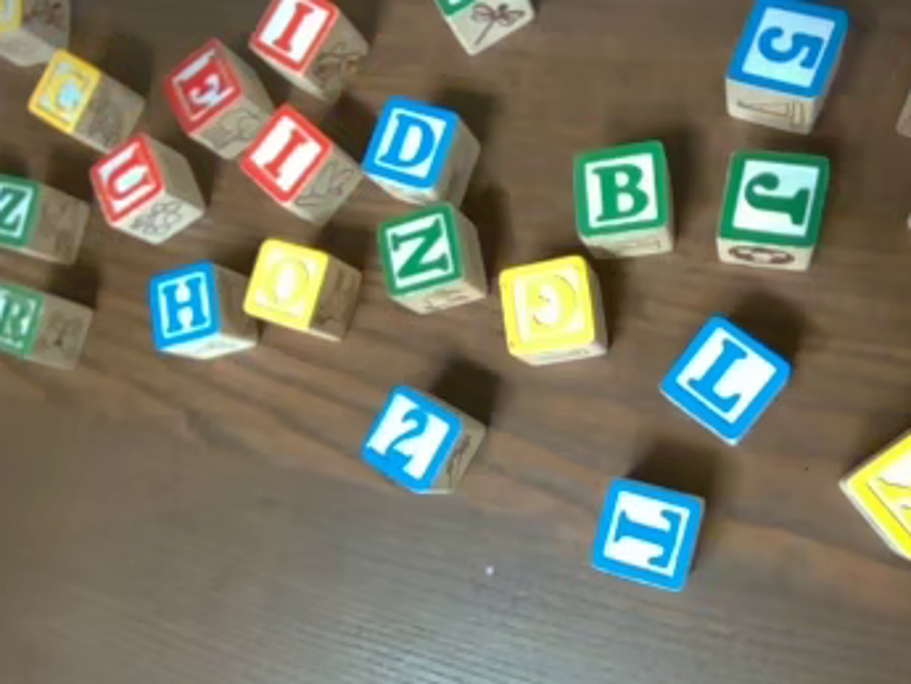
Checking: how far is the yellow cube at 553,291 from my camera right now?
29.0 centimetres

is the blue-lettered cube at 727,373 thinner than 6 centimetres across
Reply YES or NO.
YES

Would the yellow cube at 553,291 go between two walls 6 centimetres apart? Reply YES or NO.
YES

